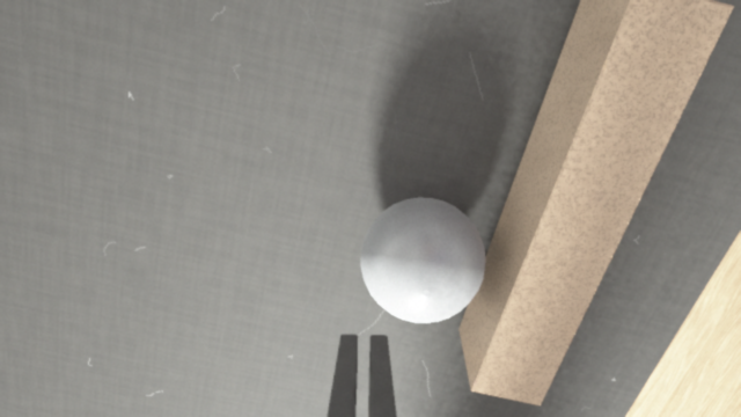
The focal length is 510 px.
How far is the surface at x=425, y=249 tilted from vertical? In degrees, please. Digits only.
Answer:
54
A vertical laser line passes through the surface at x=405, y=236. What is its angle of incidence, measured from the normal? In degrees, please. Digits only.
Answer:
51
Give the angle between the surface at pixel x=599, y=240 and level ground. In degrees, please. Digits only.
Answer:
0
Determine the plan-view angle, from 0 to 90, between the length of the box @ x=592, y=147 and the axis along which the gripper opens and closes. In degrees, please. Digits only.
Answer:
78
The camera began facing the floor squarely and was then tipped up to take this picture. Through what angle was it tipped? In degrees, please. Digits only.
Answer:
23
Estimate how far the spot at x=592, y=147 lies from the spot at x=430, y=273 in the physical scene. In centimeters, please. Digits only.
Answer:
8
